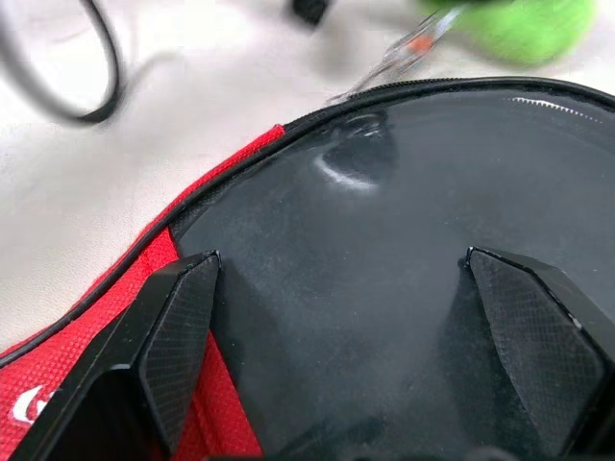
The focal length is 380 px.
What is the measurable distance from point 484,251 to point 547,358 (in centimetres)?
3.1

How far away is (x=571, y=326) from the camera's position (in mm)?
64

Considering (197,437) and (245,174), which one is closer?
(197,437)

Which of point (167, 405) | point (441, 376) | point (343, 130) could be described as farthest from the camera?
point (343, 130)

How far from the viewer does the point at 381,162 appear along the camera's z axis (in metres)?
0.121

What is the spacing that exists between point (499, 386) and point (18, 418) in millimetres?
110

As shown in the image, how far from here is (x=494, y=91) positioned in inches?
5.39

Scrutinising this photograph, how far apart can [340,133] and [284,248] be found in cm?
4.5

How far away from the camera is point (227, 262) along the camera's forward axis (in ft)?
0.345

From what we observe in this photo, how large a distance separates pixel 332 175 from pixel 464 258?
1.80 inches

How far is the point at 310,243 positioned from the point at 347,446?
0.051 meters

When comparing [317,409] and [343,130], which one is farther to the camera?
[343,130]

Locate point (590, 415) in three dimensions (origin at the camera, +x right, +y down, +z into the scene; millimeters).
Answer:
(47, 30, 61)

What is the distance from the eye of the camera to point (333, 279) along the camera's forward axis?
0.339 feet

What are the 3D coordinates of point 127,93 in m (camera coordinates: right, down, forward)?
(-0.076, -0.059, 0.163)

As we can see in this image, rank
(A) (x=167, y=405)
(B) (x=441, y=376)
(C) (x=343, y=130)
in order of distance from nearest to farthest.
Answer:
1. (A) (x=167, y=405)
2. (B) (x=441, y=376)
3. (C) (x=343, y=130)

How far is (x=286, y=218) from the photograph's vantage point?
112mm

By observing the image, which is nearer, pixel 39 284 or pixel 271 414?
pixel 271 414

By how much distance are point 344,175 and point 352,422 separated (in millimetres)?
69

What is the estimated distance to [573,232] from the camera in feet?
0.362

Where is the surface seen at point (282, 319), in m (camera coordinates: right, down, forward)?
(-0.005, 0.023, 0.098)

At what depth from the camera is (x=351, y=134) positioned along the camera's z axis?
0.125 meters

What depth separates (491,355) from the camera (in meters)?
0.094
